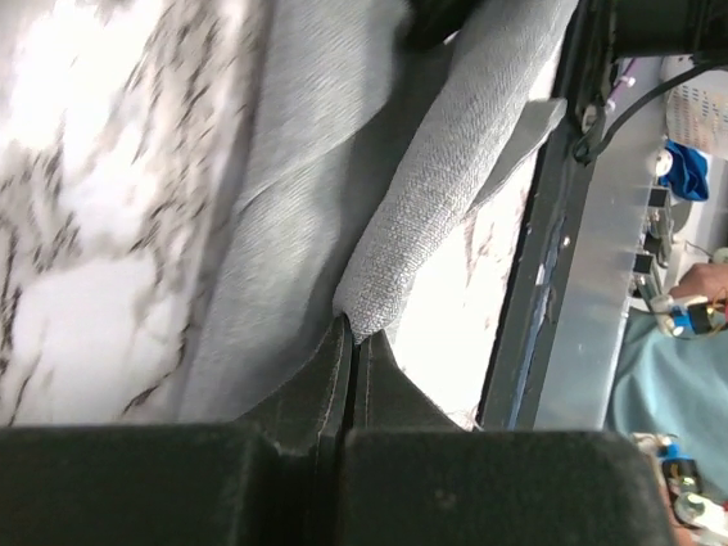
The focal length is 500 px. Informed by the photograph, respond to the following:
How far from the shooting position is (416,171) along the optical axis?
0.127 meters

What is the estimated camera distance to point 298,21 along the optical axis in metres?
0.132

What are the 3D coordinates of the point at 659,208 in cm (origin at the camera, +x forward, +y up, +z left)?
(77.7, 10.2, -47.1)

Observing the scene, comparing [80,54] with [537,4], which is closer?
[80,54]

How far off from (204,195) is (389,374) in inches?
2.69

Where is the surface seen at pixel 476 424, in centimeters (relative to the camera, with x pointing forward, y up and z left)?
(32.9, -10.0, -7.5)

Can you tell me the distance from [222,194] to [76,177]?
0.122ft

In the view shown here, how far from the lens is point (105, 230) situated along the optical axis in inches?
4.43

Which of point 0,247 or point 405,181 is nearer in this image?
point 0,247

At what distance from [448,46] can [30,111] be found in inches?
5.37

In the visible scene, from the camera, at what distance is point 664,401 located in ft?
3.221

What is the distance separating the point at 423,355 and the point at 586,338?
0.394m

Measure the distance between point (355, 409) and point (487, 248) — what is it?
0.220m

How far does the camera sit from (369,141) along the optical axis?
0.155 metres

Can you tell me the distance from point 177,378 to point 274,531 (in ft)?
0.301

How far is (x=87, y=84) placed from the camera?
0.342 feet

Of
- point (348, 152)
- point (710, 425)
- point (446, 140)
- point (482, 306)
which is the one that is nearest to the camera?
point (446, 140)

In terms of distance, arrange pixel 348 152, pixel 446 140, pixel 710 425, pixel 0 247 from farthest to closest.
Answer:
pixel 710 425, pixel 348 152, pixel 446 140, pixel 0 247

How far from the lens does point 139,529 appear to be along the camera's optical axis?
30 millimetres

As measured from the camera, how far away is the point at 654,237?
858mm

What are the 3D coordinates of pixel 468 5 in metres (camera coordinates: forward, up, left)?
(0.153, 0.082, -0.032)

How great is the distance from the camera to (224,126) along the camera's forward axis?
13.2 centimetres
